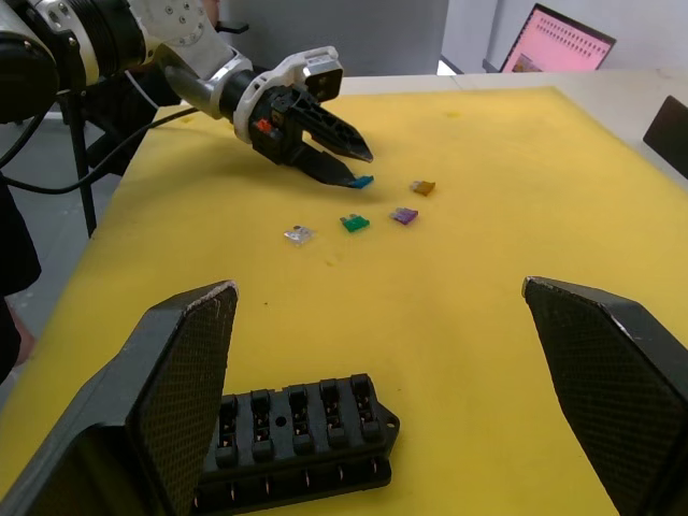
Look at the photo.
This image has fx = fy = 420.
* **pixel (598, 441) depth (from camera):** 3.0 in
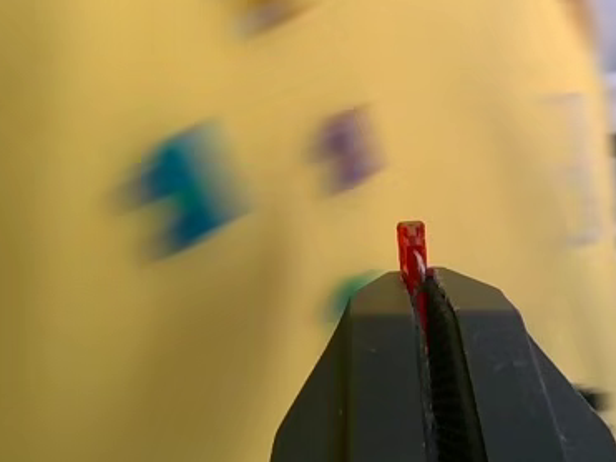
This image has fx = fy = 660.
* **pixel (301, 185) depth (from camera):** 6.6 in
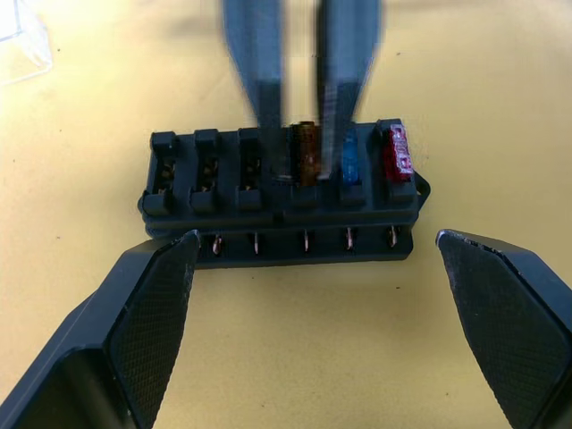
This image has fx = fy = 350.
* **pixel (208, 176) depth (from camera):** 4.9 in
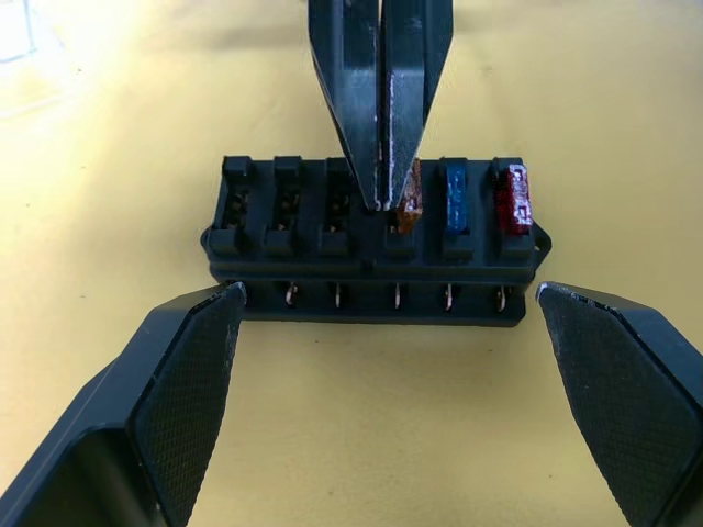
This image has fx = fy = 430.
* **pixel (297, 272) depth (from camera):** 4.8 in
